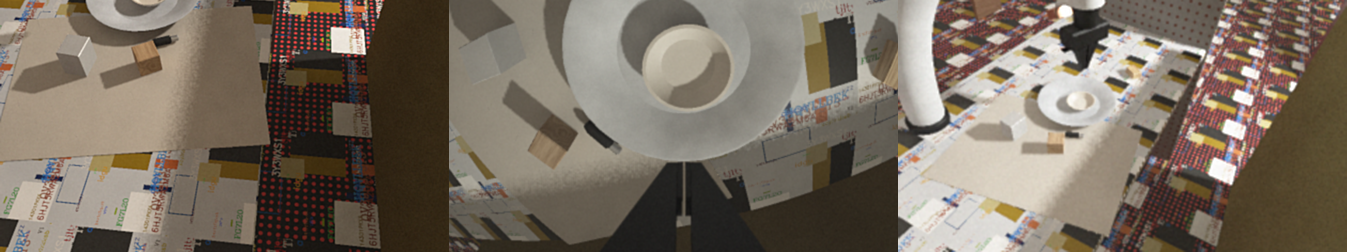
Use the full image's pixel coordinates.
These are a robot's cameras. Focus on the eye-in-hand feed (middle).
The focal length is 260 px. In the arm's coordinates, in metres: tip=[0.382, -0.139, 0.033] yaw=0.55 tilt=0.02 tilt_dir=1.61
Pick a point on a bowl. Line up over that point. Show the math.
Bowl: at (687, 67)
Going straight down, the gripper lands at: (683, 77)
Gap right in the picture: about 0.004 m
Gap up in the picture: about 0.010 m
Picture right, in the arm's axes = (cos(yaw), sin(yaw)) = (cos(0.55), sin(0.55)) = (0.853, 0.523)
Picture up, in the arm's axes = (-sin(yaw), cos(yaw)) = (-0.523, 0.853)
Move = gap right * picture right + gap up * picture up = 0.004 * (0.853, 0.523) + 0.010 * (-0.523, 0.853) = (-0.002, 0.011) m
New position = tip + move = (0.382, -0.139) + (-0.002, 0.011) = (0.380, -0.128) m
Distance to move = sqrt((-0.002)^2 + 0.011^2) = 0.011 m
Lined up to begin with (within 0.02 m)? 0.011 < 0.02, so yes
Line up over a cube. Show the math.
Cube: at (552, 141)
Going straight down, the gripper lands at: (683, 77)
Gap right in the picture: about -0.126 m
Gap up in the picture: about -0.052 m
Picture right, in the arm's axes = (cos(yaw), sin(yaw)) = (cos(0.55), sin(0.55)) = (0.853, 0.523)
Picture up, in the arm's axes = (-sin(yaw), cos(yaw)) = (-0.523, 0.853)
Move = gap right * picture right + gap up * picture up = -0.126 * (0.853, 0.523) + (-0.052) * (-0.523, 0.853) = (-0.080, -0.110) m
New position = tip + move = (0.382, -0.139) + (-0.080, -0.110) = (0.302, -0.249) m
Distance to move = sqrt((-0.080)^2 + (-0.110)^2) = 0.136 m
Lined up to begin with (within 0.02 m)? 0.136 >= 0.02, so no
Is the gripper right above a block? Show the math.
Block: at (891, 64)
Going straight down, the gripper lands at: (683, 77)
Gap right in the picture: about 0.214 m
Gap up in the picture: about 0.027 m
Picture right, in the arm's axes = (cos(yaw), sin(yaw)) = (cos(0.55), sin(0.55)) = (0.853, 0.523)
Picture up, in the arm's axes = (-sin(yaw), cos(yaw)) = (-0.523, 0.853)
Move = gap right * picture right + gap up * picture up = 0.214 * (0.853, 0.523) + 0.027 * (-0.523, 0.853) = (0.168, 0.135) m
New position = tip + move = (0.382, -0.139) + (0.168, 0.135) = (0.550, -0.004) m
Distance to move = sqrt(0.168^2 + 0.135^2) = 0.216 m
Lined up (within 0.02 m)? 0.216 >= 0.02, so no
